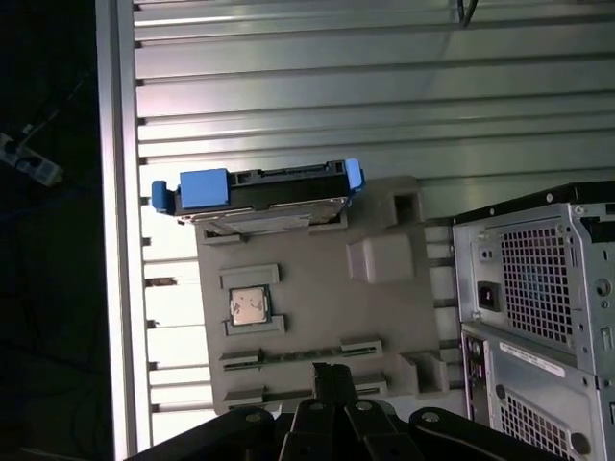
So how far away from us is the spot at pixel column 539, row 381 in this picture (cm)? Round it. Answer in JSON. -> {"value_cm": 24}
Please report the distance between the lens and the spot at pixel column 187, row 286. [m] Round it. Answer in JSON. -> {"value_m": 0.36}
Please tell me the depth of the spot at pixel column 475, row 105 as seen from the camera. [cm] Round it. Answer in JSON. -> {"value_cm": 38}
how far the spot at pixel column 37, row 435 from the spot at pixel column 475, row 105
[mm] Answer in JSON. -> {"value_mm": 1420}
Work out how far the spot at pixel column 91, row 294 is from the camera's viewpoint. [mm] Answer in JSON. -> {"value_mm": 1125}
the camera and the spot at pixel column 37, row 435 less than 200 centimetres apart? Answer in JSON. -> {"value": true}
